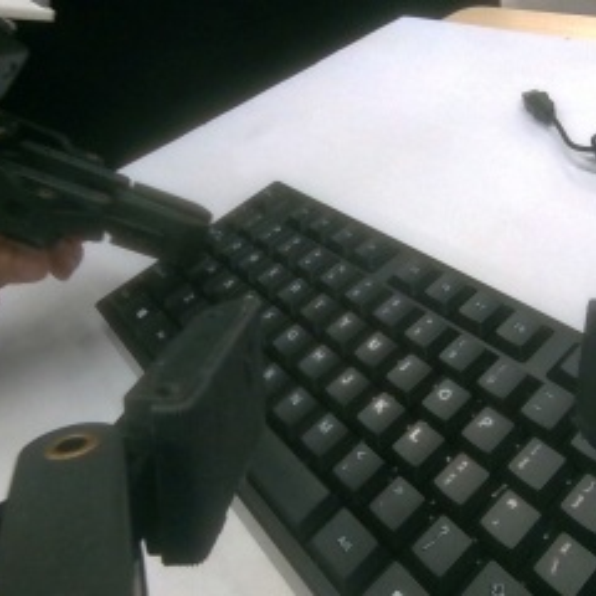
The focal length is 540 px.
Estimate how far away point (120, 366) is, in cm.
27.1
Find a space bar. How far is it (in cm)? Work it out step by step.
Pixel: (281, 478)
Opposite edges: (269, 500), (304, 467)
Span in pixels = sqrt((304 - 269)**2 + (500 - 467)**2) = 48 px
Real span ~ 1.5 cm
Distance = focal length * real span / span in pixels = 540 * 1.5 / 48 = 16.9 cm
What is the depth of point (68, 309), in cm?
31.7
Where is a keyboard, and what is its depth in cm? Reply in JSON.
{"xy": [428, 487], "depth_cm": 17.2}
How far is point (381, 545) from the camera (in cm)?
16.2
